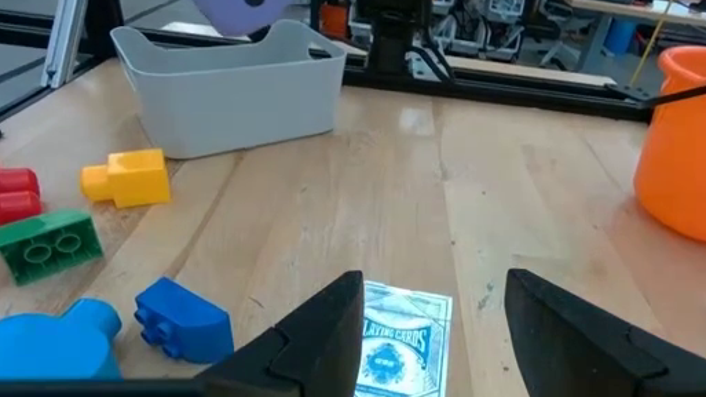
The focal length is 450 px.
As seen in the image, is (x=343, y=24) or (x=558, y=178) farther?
(x=343, y=24)

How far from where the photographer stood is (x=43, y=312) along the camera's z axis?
26.8 cm

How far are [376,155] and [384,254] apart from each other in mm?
149

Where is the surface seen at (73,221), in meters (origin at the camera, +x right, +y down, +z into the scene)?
(-0.171, 0.014, 0.287)

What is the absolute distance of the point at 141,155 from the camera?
35.7cm

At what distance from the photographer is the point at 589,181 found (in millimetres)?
438

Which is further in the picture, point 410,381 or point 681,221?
point 681,221

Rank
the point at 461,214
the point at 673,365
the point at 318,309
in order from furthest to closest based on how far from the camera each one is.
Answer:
the point at 461,214 > the point at 318,309 > the point at 673,365

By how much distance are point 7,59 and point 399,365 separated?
319.4 centimetres

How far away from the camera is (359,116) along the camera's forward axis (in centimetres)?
52.1

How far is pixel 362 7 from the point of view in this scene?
55.6 cm

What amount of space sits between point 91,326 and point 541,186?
0.378m

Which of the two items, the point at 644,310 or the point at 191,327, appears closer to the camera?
the point at 191,327

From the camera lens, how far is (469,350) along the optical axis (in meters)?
0.261

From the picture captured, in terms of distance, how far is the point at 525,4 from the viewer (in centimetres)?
195.0

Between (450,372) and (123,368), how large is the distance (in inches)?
6.98

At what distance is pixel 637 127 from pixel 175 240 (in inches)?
22.54

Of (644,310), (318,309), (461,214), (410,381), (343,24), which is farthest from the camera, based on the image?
(343,24)

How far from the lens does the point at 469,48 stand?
2.072 m

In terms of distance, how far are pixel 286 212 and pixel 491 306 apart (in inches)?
6.79

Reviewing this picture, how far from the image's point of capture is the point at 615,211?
39.6 cm

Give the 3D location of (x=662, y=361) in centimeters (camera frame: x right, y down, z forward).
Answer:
(4.3, 2.2, 5.7)

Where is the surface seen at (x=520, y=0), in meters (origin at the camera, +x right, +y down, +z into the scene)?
(0.746, -0.875, 1.929)
